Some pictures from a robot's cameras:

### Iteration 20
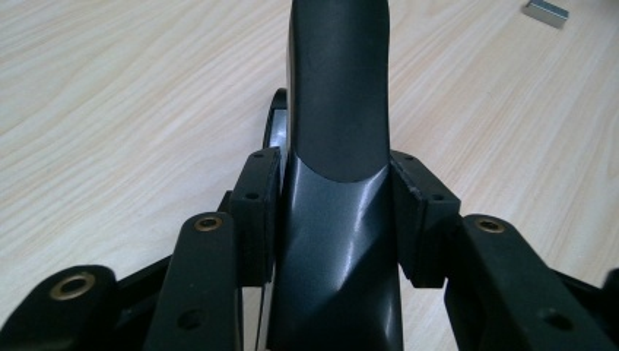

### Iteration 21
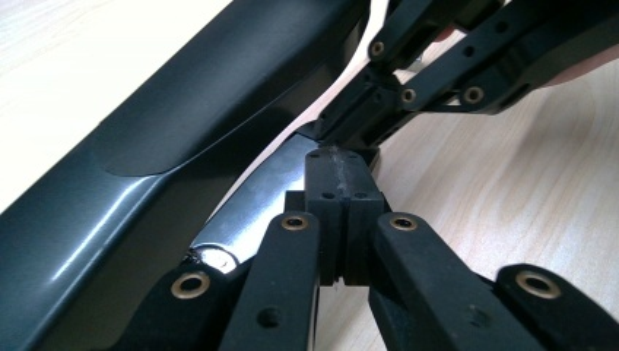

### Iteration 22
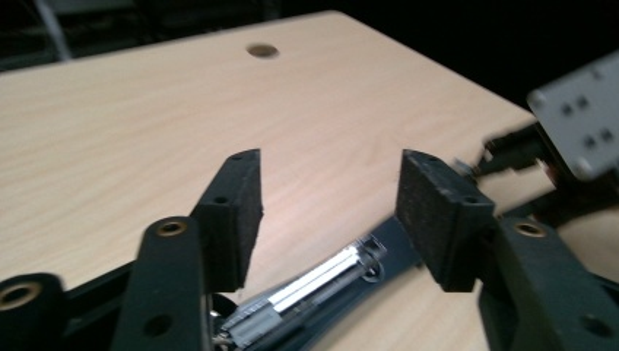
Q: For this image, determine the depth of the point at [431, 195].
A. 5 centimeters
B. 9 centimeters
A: B. 9 centimeters
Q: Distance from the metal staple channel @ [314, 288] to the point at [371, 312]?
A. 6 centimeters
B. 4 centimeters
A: A. 6 centimeters
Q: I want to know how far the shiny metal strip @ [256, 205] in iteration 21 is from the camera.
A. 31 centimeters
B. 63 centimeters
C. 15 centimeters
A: C. 15 centimeters
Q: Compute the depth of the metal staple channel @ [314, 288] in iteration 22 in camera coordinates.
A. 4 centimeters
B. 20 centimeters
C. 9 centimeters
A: B. 20 centimeters
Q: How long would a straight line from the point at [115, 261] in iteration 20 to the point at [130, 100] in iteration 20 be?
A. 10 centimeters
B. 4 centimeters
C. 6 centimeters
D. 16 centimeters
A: A. 10 centimeters
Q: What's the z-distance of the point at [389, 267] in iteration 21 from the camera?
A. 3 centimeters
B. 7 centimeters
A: B. 7 centimeters
